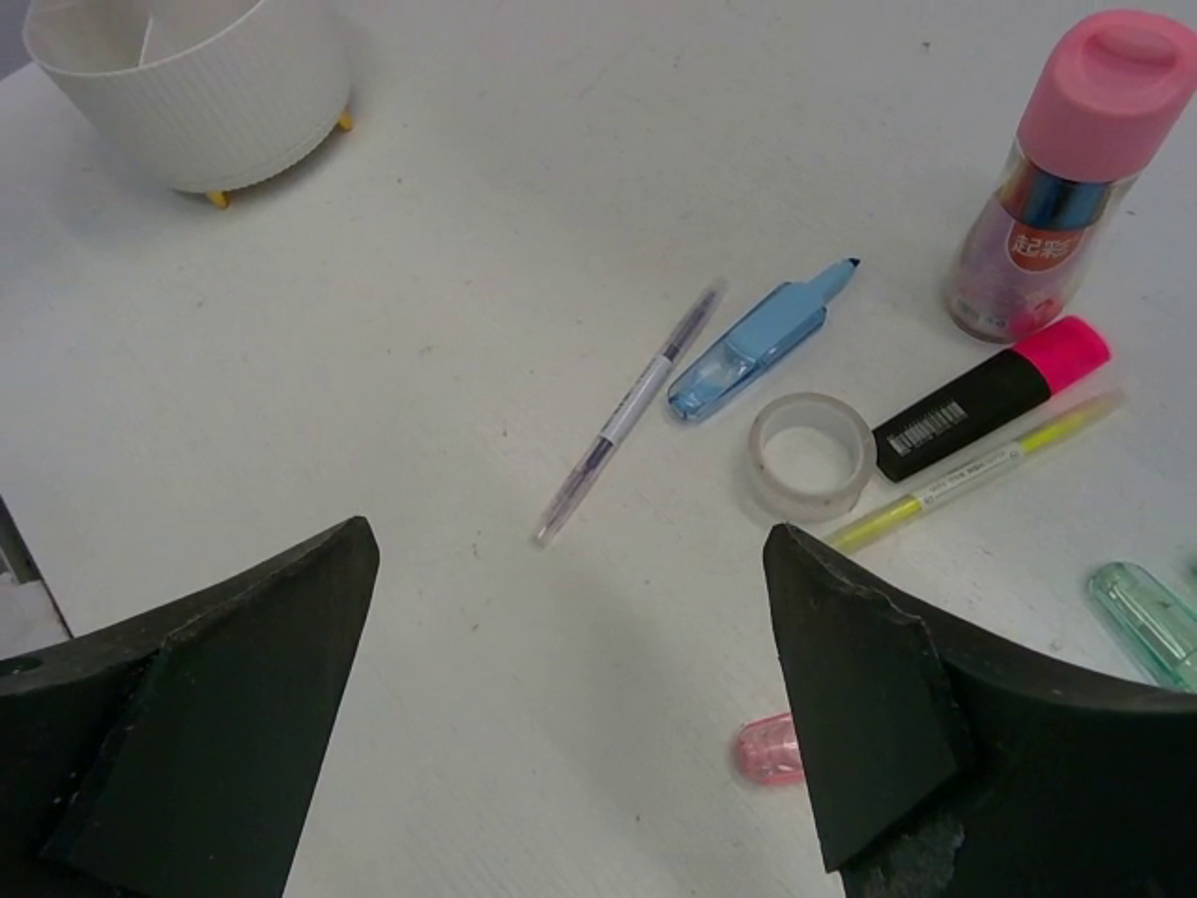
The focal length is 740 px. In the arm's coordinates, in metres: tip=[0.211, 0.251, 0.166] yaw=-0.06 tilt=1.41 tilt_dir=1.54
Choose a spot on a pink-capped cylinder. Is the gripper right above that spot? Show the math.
Pink-capped cylinder: pixel (1068, 180)
Where the gripper would land: (640, 696)
Offset right in the picture ≈ 0.157 m
Offset up in the picture ≈ 0.143 m
Picture right, in the arm's axes = (cos(yaw), sin(yaw)) = (cos(-0.06), sin(-0.06)) = (0.998, -0.060)
Picture up, in the arm's axes = (-sin(yaw), cos(yaw)) = (0.060, 0.998)
Move = offset right × picture right + offset up × picture up = 0.157 × (0.998, -0.060) + 0.143 × (0.060, 0.998) = (0.165, 0.133) m
Target = tip + move = (0.211, 0.251) + (0.165, 0.133) = (0.376, 0.384) m
Length of the move = √(0.165² + 0.133²) = 0.212 m
Lined up (within 0.02 m)? 0.212 ≥ 0.02, so no
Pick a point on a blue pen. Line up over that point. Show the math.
Blue pen: pixel (760, 347)
Where the gripper would land: (640, 696)
Offset right in the picture ≈ 0.057 m
Offset up in the picture ≈ 0.145 m
Picture right, in the arm's axes = (cos(yaw), sin(yaw)) = (cos(-0.06), sin(-0.06)) = (0.998, -0.060)
Picture up, in the arm's axes = (-sin(yaw), cos(yaw)) = (0.060, 0.998)
Move = offset right × picture right + offset up × picture up = 0.057 × (0.998, -0.060) + 0.145 × (0.060, 0.998) = (0.066, 0.141) m
Target = tip + move = (0.211, 0.251) + (0.066, 0.141) = (0.277, 0.392) m
Length of the move = √(0.066² + 0.141²) = 0.156 m
Lined up before moving (within 0.02 m)? 0.156 ≥ 0.02, so no
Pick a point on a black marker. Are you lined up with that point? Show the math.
Black marker: pixel (975, 403)
Where the gripper would land: (640, 696)
Offset right in the picture ≈ 0.140 m
Offset up in the picture ≈ 0.108 m
Picture right, in the arm's axes = (cos(yaw), sin(yaw)) = (cos(-0.06), sin(-0.06)) = (0.998, -0.060)
Picture up, in the arm's axes = (-sin(yaw), cos(yaw)) = (0.060, 0.998)
Move = offset right × picture right + offset up × picture up = 0.140 × (0.998, -0.060) + 0.108 × (0.060, 0.998) = (0.146, 0.099) m
Target = tip + move = (0.211, 0.251) + (0.146, 0.099) = (0.357, 0.350) m
Length of the move = √(0.146² + 0.099²) = 0.176 m
Lined up (within 0.02 m)? 0.176 ≥ 0.02, so no
